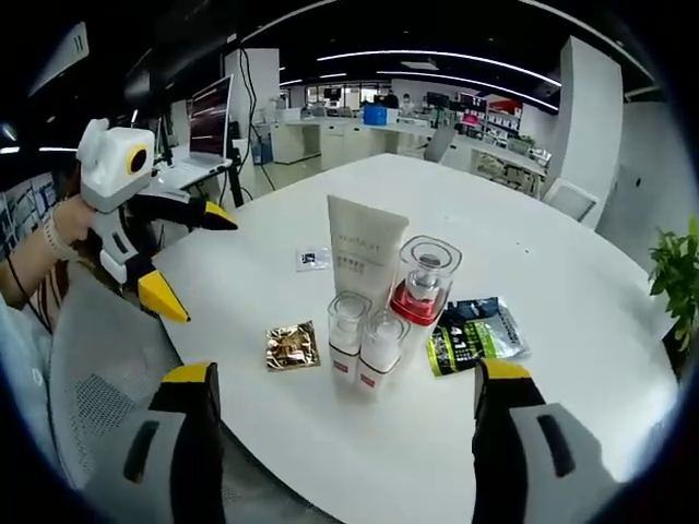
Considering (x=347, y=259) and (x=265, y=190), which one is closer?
(x=347, y=259)

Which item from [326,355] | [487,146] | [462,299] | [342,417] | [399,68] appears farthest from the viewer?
[399,68]

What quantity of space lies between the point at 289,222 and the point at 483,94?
5.751 meters

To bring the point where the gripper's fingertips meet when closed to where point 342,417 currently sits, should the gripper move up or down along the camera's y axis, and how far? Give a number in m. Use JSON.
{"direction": "down", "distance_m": 0.105}

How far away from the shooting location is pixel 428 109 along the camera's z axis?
13.363 ft

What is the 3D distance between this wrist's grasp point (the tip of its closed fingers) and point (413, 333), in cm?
4.8

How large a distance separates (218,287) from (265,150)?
12.420ft

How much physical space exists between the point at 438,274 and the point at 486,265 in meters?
0.326

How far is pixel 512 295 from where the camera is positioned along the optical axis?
0.323 meters

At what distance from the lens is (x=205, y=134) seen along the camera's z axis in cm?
51.6

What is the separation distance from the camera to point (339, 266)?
17.8cm

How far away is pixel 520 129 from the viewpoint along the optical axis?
3471 mm

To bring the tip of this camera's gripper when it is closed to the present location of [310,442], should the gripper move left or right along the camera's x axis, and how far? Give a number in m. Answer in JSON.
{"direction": "left", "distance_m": 0.048}

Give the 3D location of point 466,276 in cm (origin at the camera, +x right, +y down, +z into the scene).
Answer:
(20.7, 2.7, 36.4)

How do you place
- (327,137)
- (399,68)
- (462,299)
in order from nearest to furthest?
(462,299)
(327,137)
(399,68)

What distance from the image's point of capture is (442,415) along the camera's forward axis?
0.624 ft

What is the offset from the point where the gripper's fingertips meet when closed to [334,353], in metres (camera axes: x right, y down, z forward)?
(-0.023, 0.023, 0.057)

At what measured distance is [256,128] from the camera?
10.793ft

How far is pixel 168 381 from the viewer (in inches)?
2.66

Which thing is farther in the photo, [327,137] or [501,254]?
[327,137]

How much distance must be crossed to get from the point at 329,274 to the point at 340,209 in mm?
225

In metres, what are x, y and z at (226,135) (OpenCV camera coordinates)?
(-0.304, -0.314, 0.456)

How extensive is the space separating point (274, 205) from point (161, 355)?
1.495ft

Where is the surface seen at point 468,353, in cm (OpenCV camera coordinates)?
(15.2, 11.7, 24.7)

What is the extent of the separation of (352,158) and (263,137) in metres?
1.872

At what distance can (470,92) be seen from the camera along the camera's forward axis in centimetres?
363.4

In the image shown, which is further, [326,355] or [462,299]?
[462,299]
